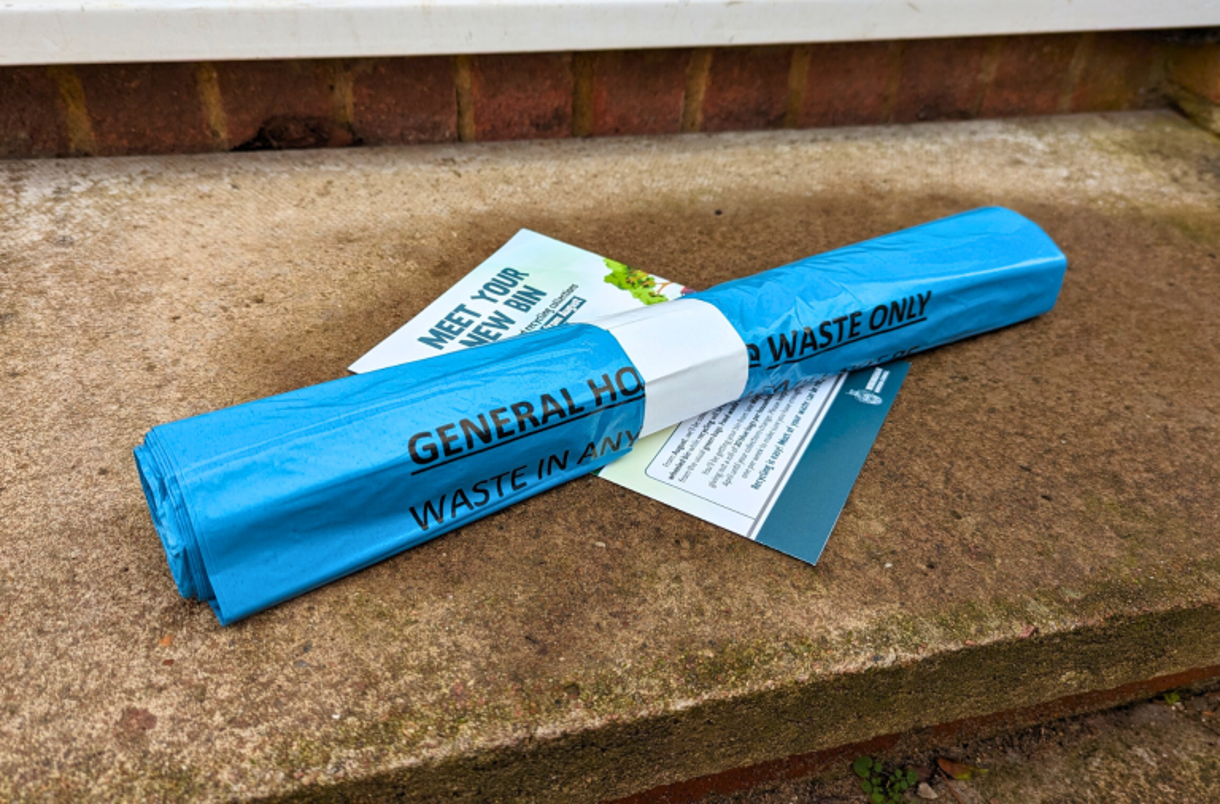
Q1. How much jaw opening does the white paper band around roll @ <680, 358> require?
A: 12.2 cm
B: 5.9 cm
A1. B

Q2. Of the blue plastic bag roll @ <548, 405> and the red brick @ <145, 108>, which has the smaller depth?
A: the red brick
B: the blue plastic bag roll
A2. B

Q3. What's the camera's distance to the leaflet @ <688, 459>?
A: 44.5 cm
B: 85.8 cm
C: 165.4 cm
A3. A

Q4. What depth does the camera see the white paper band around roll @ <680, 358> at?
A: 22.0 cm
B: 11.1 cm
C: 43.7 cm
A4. C

